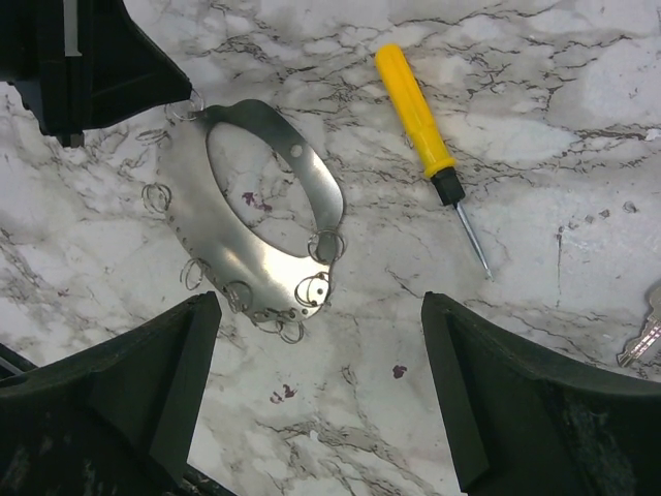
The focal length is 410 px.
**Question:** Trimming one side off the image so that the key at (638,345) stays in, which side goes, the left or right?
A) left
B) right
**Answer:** A

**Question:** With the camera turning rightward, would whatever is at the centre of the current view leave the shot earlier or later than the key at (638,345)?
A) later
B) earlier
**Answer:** B

